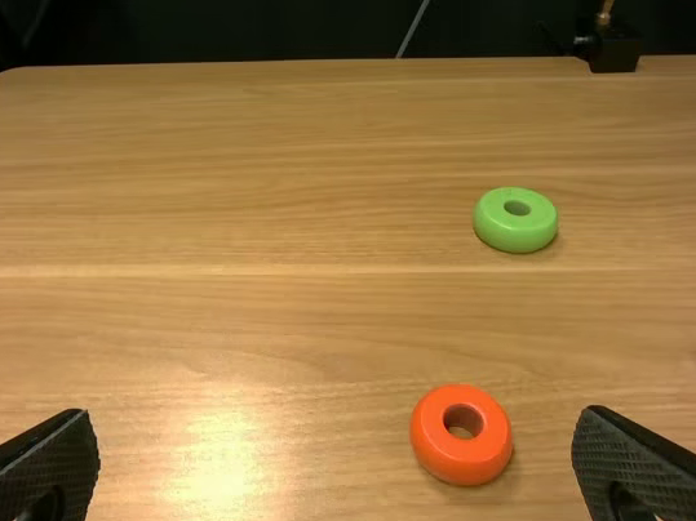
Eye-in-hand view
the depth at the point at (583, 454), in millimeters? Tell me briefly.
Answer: Seen from the camera, the point at (583, 454) lies at a depth of 81 millimeters.
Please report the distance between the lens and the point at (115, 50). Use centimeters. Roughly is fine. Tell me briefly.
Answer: From the viewpoint of this photo, the point at (115, 50) is 62 centimeters away.
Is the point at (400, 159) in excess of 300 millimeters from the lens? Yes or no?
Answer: Yes.
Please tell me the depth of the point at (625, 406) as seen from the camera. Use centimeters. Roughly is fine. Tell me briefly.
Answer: The point at (625, 406) lies at roughly 24 centimeters from the camera.
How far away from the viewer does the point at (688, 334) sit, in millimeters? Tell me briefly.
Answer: The z-distance from the camera to the point at (688, 334) is 274 millimeters.
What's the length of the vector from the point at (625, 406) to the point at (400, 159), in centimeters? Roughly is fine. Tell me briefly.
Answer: Measured point to point, the point at (625, 406) and the point at (400, 159) are 24 centimeters apart.
